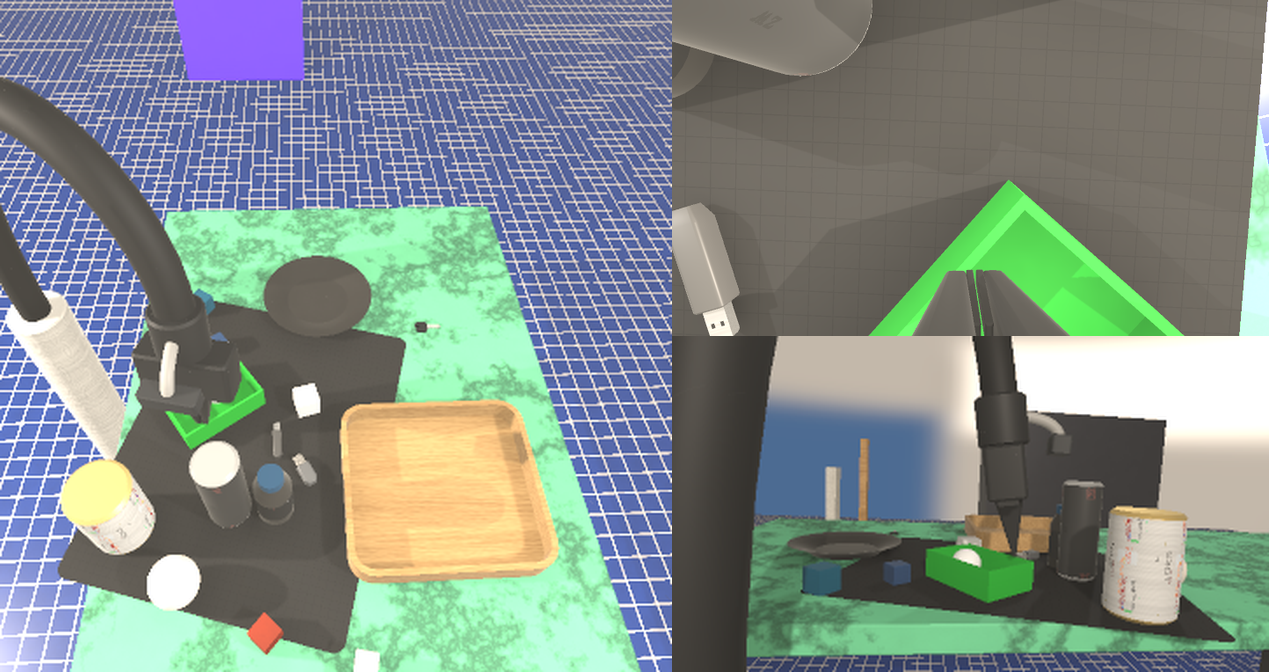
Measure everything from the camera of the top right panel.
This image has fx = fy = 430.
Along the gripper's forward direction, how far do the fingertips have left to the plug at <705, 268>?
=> I'd say 26 mm.
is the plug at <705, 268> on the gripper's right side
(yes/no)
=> No.
